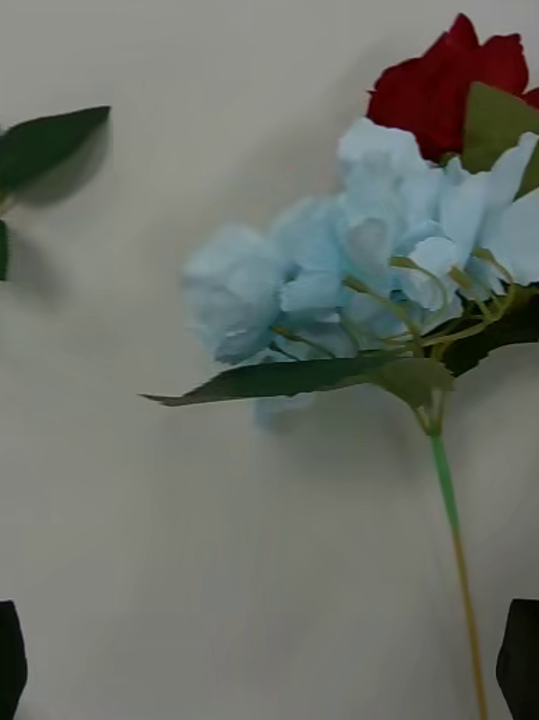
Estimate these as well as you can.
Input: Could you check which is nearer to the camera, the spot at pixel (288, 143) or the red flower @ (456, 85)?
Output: The red flower @ (456, 85)
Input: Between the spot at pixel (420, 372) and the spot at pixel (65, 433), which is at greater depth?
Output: The spot at pixel (65, 433)
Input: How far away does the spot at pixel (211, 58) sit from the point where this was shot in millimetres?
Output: 308 mm
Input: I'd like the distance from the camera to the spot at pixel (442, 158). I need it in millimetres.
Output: 239 mm
